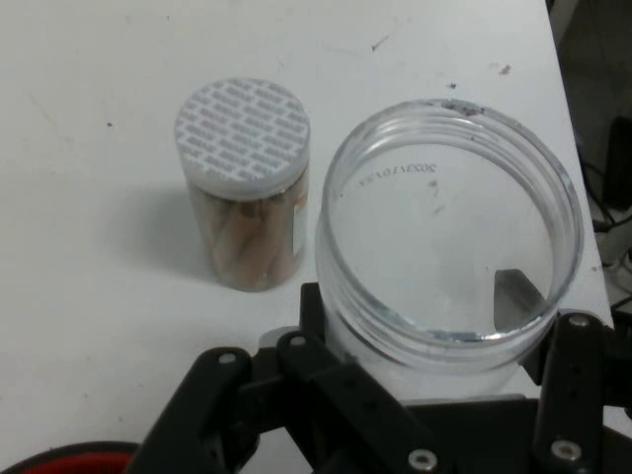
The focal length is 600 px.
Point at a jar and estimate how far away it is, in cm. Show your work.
Position in the image: (242, 128)
Endpoints: (188, 185), (307, 185)
Span in pixels = 307 - 188 = 119 px
True span: about 5.9 cm
Depth = focal length * true span / span in pixels = 600 * 5.9 / 119 = 29.7 cm
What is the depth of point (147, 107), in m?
0.439
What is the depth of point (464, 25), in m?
0.498
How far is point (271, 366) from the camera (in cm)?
14.5
